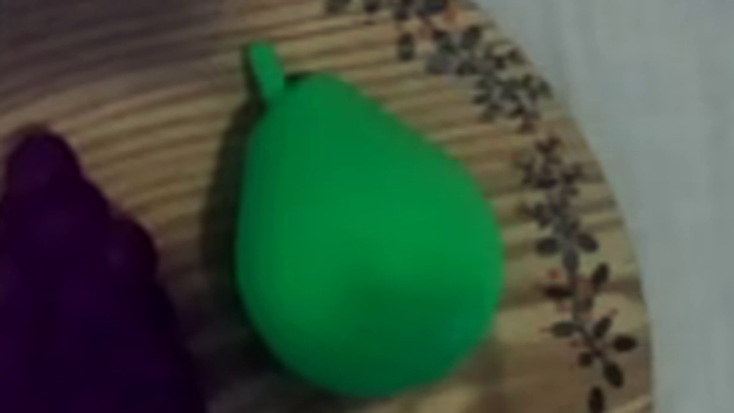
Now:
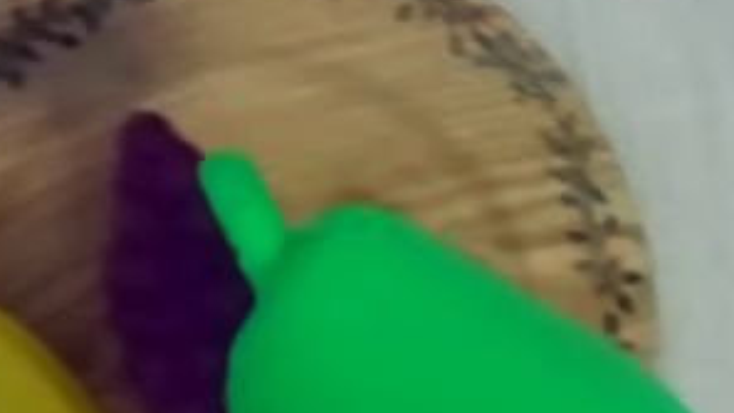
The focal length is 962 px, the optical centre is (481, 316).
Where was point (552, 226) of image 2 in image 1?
[526, 279]
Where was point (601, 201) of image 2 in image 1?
[589, 247]
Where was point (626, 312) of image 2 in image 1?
[614, 386]
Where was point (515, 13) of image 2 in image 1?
[483, 4]
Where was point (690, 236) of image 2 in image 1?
[696, 289]
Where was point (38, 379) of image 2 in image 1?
out of view
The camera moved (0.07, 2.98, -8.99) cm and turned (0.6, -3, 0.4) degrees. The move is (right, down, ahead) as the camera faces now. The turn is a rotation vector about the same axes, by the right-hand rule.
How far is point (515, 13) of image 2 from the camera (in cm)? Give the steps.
In image 1: (483, 4)
Lens distortion: too large to triangulate
Estimated depth: about 39.5 cm
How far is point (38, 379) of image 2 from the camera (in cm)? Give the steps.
In image 1: out of view, so can't triangulate
Estimated depth: about 30.6 cm
